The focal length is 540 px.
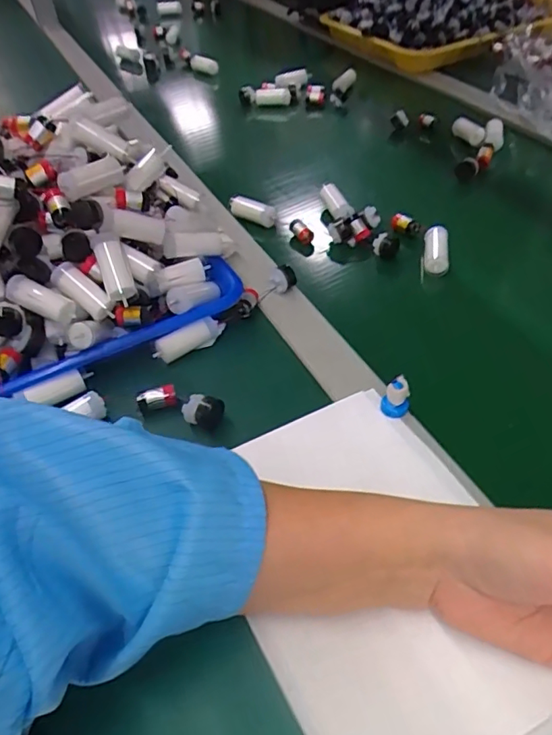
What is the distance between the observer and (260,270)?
520 millimetres

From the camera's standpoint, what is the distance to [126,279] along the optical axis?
0.41 metres

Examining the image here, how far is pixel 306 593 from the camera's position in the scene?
0.26 metres

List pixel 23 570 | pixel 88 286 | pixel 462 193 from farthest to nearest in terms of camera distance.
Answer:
pixel 462 193
pixel 88 286
pixel 23 570

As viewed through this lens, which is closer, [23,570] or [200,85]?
[23,570]

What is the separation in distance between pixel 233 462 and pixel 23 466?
10.0 cm

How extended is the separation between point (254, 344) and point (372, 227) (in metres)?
0.20

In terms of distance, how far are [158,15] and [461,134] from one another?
775 mm

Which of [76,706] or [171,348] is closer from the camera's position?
[76,706]

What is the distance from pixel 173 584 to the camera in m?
0.24

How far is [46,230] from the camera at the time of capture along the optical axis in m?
0.40

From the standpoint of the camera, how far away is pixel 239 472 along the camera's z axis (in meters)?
0.28

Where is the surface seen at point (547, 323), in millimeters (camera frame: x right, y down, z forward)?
(413, -67, 816)

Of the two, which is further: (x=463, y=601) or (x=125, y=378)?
(x=125, y=378)

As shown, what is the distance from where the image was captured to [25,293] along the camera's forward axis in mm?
387

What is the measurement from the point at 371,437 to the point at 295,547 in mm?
139

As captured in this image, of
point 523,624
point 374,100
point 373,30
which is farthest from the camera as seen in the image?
point 374,100

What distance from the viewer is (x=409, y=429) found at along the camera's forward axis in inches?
14.75

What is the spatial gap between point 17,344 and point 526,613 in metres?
0.36

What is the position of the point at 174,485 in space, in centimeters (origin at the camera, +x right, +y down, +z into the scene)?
(-4.7, 5.5, 24.9)

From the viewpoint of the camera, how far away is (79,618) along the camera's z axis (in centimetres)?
22.5

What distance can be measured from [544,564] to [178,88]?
92.7 cm

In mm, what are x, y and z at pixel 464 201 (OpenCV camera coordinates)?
(266, -234, 758)
